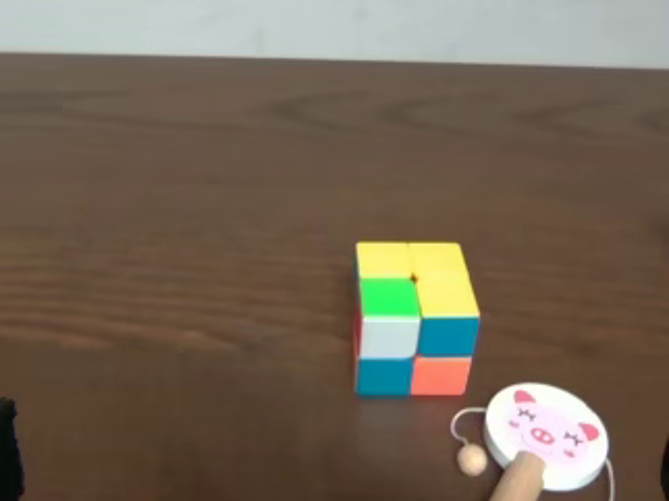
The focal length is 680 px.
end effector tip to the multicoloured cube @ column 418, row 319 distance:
19 cm
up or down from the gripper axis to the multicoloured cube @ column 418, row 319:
down
